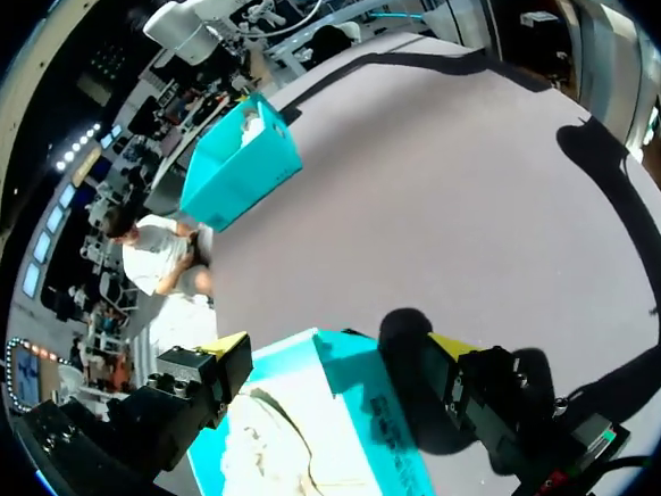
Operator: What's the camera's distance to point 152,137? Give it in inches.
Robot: 161.2 in.
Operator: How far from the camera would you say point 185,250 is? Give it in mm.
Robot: 1330 mm.
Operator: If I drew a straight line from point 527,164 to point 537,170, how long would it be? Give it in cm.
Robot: 2.1 cm.
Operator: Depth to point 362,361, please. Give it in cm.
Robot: 23.9 cm.
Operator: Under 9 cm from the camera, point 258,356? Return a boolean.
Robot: False
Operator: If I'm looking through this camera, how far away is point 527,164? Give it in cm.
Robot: 27.5 cm.
